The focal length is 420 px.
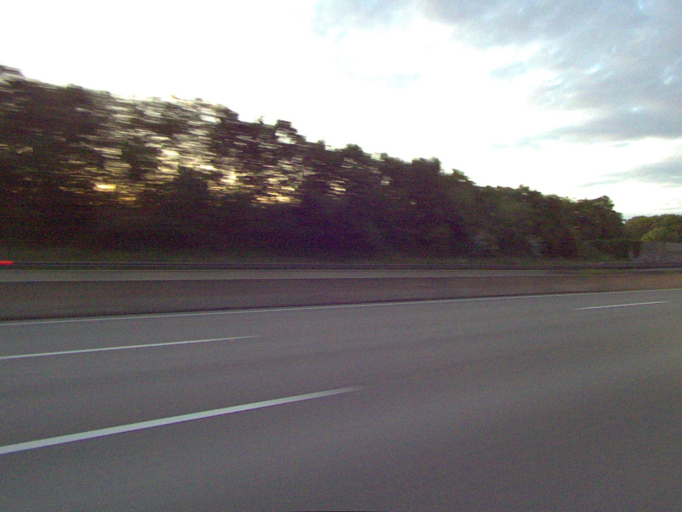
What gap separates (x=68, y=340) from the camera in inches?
284

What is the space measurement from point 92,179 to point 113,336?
3066 centimetres

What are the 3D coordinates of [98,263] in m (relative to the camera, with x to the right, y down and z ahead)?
(-16.17, 0.48, 27.93)

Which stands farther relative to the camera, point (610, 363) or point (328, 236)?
point (328, 236)

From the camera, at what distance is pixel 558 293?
20150mm

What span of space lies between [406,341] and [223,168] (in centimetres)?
3545

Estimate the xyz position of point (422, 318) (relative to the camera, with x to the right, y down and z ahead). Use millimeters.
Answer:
(2048, 1522, 10587)

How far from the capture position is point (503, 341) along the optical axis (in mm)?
7858

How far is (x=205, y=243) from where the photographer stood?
36.4 metres

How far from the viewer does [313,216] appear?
4129 centimetres

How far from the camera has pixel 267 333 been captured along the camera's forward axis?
820 centimetres

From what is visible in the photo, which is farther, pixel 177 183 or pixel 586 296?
pixel 177 183

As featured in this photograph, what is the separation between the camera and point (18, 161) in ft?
95.6

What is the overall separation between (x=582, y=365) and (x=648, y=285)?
2450 cm

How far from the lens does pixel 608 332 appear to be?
361 inches

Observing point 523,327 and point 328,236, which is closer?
point 523,327

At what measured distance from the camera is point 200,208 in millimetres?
36466

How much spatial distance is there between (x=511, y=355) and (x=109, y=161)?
34.3 metres

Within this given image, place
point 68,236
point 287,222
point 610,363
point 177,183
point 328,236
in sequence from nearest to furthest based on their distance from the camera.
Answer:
point 610,363 → point 68,236 → point 177,183 → point 287,222 → point 328,236

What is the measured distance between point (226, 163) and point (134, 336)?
114 feet

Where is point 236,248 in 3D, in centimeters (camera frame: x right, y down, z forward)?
(-936, -69, 3769)

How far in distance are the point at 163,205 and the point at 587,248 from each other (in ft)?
233

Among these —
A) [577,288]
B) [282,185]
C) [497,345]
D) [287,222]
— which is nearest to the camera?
[497,345]
